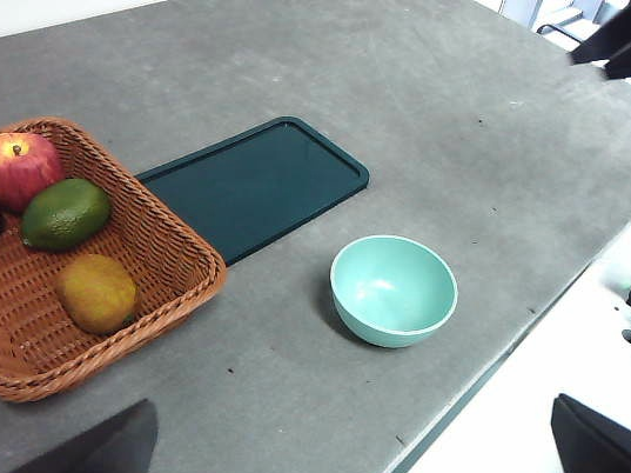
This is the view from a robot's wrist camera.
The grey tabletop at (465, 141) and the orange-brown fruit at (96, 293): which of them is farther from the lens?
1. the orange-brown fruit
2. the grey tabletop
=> 2
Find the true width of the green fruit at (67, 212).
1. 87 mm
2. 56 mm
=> 2
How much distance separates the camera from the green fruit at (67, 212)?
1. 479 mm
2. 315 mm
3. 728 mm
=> 1
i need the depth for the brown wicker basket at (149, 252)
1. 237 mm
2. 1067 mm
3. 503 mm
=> 3
